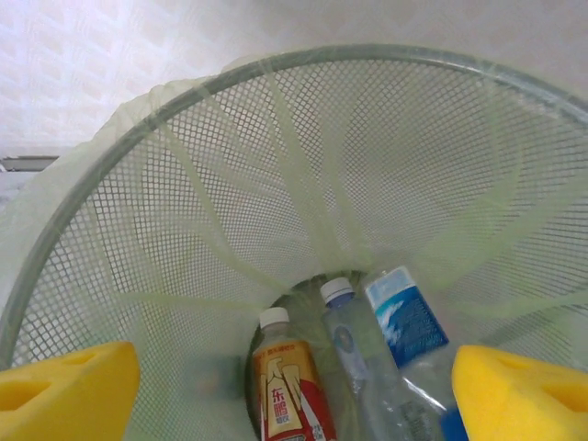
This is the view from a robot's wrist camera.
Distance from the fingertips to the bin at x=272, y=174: 167 millimetres.
